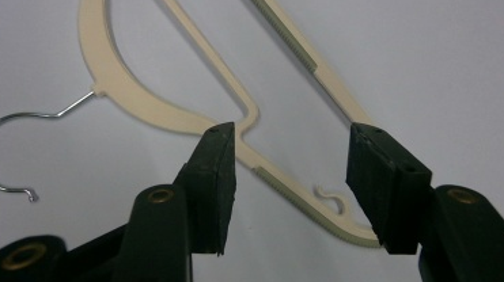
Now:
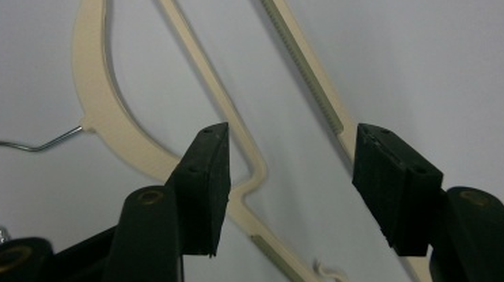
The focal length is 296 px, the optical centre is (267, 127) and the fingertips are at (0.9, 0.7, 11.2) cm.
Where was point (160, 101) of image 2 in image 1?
[161, 64]
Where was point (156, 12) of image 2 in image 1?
out of view
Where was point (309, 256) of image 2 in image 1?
[308, 181]
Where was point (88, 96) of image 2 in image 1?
[97, 66]
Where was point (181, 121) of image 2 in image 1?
[181, 79]
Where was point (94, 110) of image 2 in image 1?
[103, 76]
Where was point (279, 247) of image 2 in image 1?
[280, 175]
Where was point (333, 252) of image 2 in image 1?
[330, 177]
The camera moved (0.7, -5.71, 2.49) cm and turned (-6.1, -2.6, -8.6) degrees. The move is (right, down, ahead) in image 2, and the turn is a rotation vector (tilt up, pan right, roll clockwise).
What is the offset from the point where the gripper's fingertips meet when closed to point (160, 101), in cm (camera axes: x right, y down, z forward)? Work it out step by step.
In image 1: (161, 64)
Lens distortion: small
With the camera's turn undone = (161, 64) rotated by (6.1, 2.6, 8.6) degrees = (186, 17)
Disparity in y = 17 − 101 = -84 px
Pixels from centre = 17 − 127 = -110 px
Depth = (focal length × move down − pixels from centre × move ahead) ÷ disparity = (296 × (-5.71) − (-110) × 2.49) ÷ (-84) = (-1690.16 − (-273.9)) ÷ (-84) = -1416.26 ÷ (-84) = 16.9 cm
Right of the camera = (x − centre x) × depth ÷ focal length = (160 − 267) × 16.9 ÷ 296 = -6.1 cm
Down from the camera = (y − centre y) × depth ÷ focal length = (101 − 127) × 16.9 ÷ 296 = -1.5 cm
Offset = (right, down, depth) − fingertips = (-6.1, -1.5, 16.9) − (0.9, 0.7, 11.2) = (-7.0, -2.2, 5.7) cm
Would closing now pinch that exact spot? no
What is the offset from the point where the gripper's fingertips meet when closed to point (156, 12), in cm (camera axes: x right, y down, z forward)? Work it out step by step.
In image 1: out of view, so can't triangulate
Depth ≈ 17.0 cm
Right of the camera = (x − centre x) × depth ÷ focal length = (156 − 267) × 17.0 ÷ 296 = -6.4 cm
Down from the camera = (y − centre y) × depth ÷ focal length = (12 − 127) × 17.0 ÷ 296 = -6.6 cm
Offset = (right, down, depth) − fingertips = (-6.4, -6.6, 17.0) − (0.9, 0.7, 11.2) = (-7.3, -7.3, 5.8) cm
Would closing now pinch that exact spot? no
